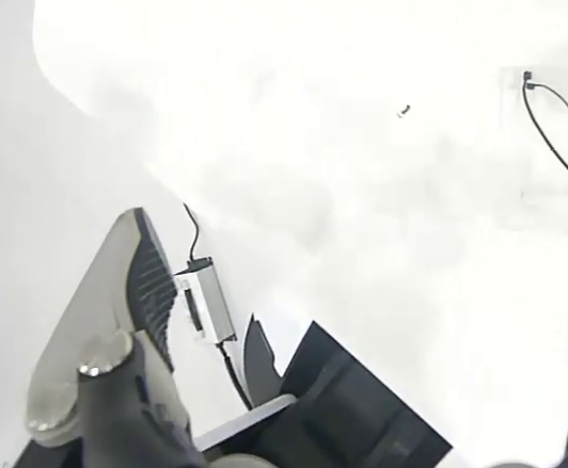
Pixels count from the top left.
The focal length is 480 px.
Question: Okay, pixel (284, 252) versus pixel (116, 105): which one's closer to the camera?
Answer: Pixel (284, 252)

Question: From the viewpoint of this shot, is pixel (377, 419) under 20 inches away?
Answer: No

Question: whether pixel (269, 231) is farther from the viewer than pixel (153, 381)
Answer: Yes

